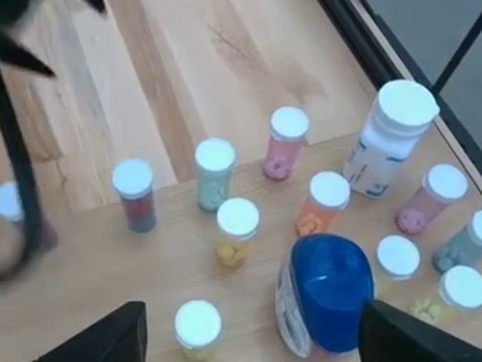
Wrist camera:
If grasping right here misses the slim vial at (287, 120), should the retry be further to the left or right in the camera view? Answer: right
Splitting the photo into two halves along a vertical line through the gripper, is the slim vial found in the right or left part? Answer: right
